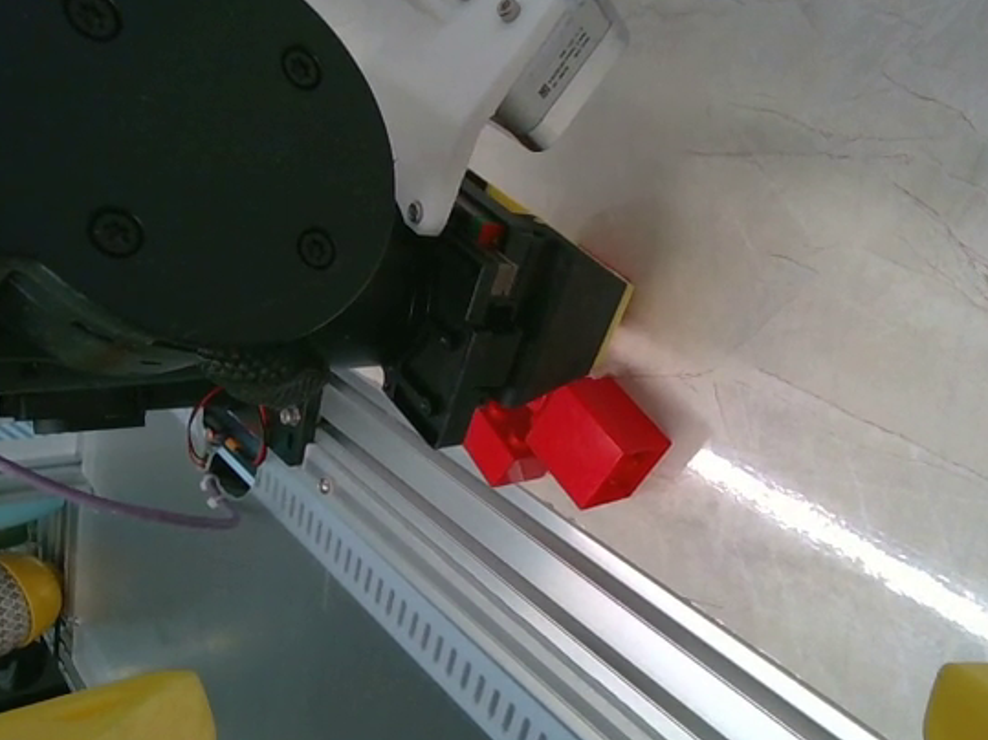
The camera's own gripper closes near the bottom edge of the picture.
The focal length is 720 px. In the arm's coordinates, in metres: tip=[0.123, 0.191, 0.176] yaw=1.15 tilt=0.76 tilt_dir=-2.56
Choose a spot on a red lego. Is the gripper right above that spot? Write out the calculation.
Red lego: at (592, 438)
Where the gripper would land: (907, 508)
Error right in the image ~ -0.100 m
Error up in the image ~ 0.020 m
Image right, in the arm's axes = (cos(yaw), sin(yaw)) = (cos(1.15), sin(1.15)) = (0.408, 0.913)
Image up, in the arm's axes = (-sin(yaw), cos(yaw)) = (-0.913, 0.408)
Move = error right * image right + error up * image up = -0.100 * (0.408, 0.913) + 0.020 * (-0.913, 0.408) = (-0.059, -0.083) m
Goal = tip + move = (0.123, 0.191) + (-0.059, -0.083) = (0.064, 0.108) m
Length of the move = sqrt((-0.059)**2 + (-0.083)**2) = 0.102 m
Lined up (within 0.02 m)? 0.102 >= 0.02, so no
